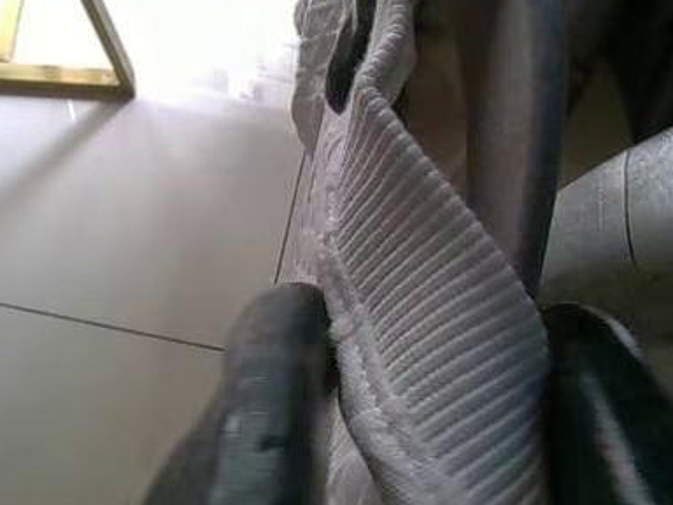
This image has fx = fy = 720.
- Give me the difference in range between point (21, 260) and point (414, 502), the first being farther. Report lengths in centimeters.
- 74.7 cm
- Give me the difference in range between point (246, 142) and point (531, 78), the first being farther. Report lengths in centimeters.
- 82.3 cm
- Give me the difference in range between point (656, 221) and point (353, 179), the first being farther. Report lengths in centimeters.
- 19.8 cm
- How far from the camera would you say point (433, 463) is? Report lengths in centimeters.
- 7.2 cm
